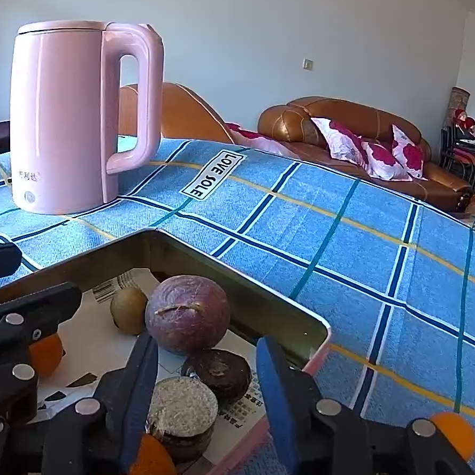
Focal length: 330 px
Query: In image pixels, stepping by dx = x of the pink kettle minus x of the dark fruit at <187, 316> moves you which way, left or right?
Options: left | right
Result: left
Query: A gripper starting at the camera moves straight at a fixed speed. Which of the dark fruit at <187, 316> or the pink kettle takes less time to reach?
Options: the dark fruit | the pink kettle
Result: the dark fruit
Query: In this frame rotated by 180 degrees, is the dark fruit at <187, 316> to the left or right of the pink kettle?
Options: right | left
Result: left
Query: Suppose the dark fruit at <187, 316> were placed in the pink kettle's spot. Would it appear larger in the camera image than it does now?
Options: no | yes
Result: no
